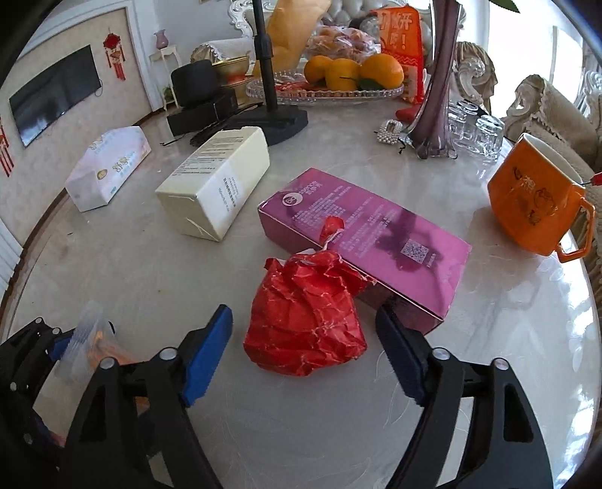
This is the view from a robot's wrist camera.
[request] After rotating the image 180 degrees, would the red wrapper seen at (304,328) be shown higher than the purple vase seen at (429,138)?
(a) no
(b) yes
[reply] (b) yes
[request] After rotating the frame by 180°, which direction from the purple vase seen at (429,138), right or left, would you look to find the red wrapper seen at (304,328)?
(a) left
(b) right
[reply] (b) right
[request] Asked to hand over the left-hand one of the two as seen in the picture, which would you give, the purple vase seen at (429,138) or the red wrapper seen at (304,328)?
(a) the red wrapper
(b) the purple vase
[reply] (a) the red wrapper
